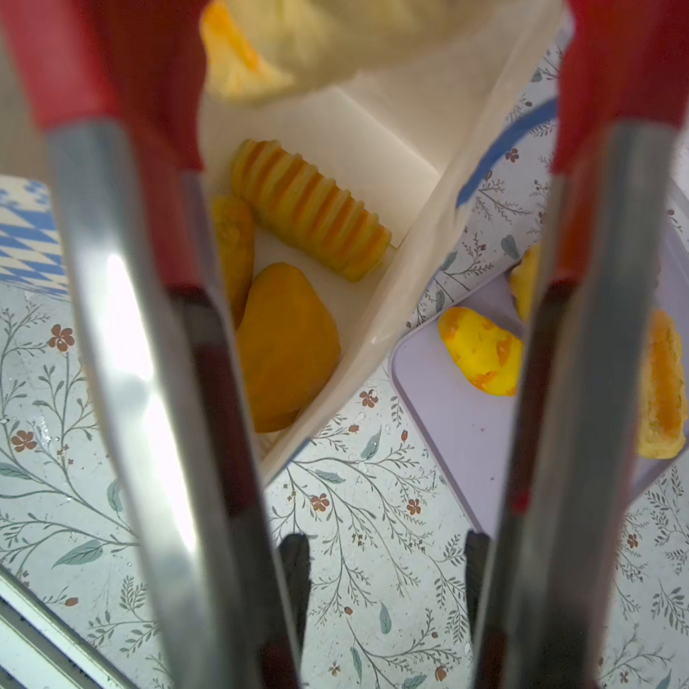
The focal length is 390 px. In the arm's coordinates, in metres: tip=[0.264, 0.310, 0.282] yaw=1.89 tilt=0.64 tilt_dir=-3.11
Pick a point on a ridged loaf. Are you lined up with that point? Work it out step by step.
Ridged loaf: at (312, 208)
Where the gripper would land, going straight down: (323, 437)
Gap right in the image ≈ -0.016 m
Gap up in the image ≈ 0.177 m
Image right, in the arm's axes = (cos(yaw), sin(yaw)) = (cos(1.89), sin(1.89)) = (-0.314, 0.949)
Image up, in the arm's axes = (-sin(yaw), cos(yaw)) = (-0.949, -0.314)
Move = gap right × image right + gap up × image up = -0.016 × (-0.314, 0.949) + 0.177 × (-0.949, -0.314) = (-0.163, -0.071) m
Target = tip + move = (0.264, 0.310) + (-0.163, -0.071) = (0.101, 0.239) m
Length of the move = √((-0.163)² + (-0.071)²) = 0.178 m
Lined up (within 0.02 m)? 0.178 ≥ 0.02, so no
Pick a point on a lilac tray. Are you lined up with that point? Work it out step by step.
Lilac tray: at (442, 429)
Where the gripper would land, going straight down: (323, 437)
Gap right in the image ≈ 0.114 m
Gap up in the image ≈ 0.004 m
Image right, in the arm's axes = (cos(yaw), sin(yaw)) = (cos(1.89), sin(1.89)) = (-0.314, 0.949)
Image up, in the arm's axes = (-sin(yaw), cos(yaw)) = (-0.949, -0.314)
Move = gap right × image right + gap up × image up = 0.114 × (-0.314, 0.949) + 0.004 × (-0.949, -0.314) = (-0.040, 0.107) m
Target = tip + move = (0.264, 0.310) + (-0.040, 0.107) = (0.224, 0.417) m
Length of the move = √((-0.040)² + 0.107²) = 0.114 m
Lined up (within 0.02 m)? 0.114 ≥ 0.02, so no
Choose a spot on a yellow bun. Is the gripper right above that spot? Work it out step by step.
Yellow bun: at (481, 349)
Where the gripper would land, going straight down: (323, 437)
Gap right in the image ≈ 0.138 m
Gap up in the image ≈ 0.074 m
Image right, in the arm's axes = (cos(yaw), sin(yaw)) = (cos(1.89), sin(1.89)) = (-0.314, 0.949)
Image up, in the arm's axes = (-sin(yaw), cos(yaw)) = (-0.949, -0.314)
Move = gap right × image right + gap up × image up = 0.138 × (-0.314, 0.949) + 0.074 × (-0.949, -0.314) = (-0.114, 0.108) m
Target = tip + move = (0.264, 0.310) + (-0.114, 0.108) = (0.150, 0.418) m
Length of the move = √((-0.114)² + 0.108²) = 0.157 m
Lined up (within 0.02 m)? 0.157 ≥ 0.02, so no
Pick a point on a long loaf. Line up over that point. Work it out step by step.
Long loaf: at (663, 382)
Where the gripper would land, going straight down: (323, 437)
Gap right in the image ≈ 0.336 m
Gap up in the image ≈ 0.046 m
Image right, in the arm's axes = (cos(yaw), sin(yaw)) = (cos(1.89), sin(1.89)) = (-0.314, 0.949)
Image up, in the arm's axes = (-sin(yaw), cos(yaw)) = (-0.949, -0.314)
Move = gap right × image right + gap up × image up = 0.336 × (-0.314, 0.949) + 0.046 × (-0.949, -0.314) = (-0.149, 0.304) m
Target = tip + move = (0.264, 0.310) + (-0.149, 0.304) = (0.115, 0.614) m
Length of the move = √((-0.149)² + 0.304²) = 0.339 m
Lined up before the move (within 0.02 m)? 0.339 ≥ 0.02, so no
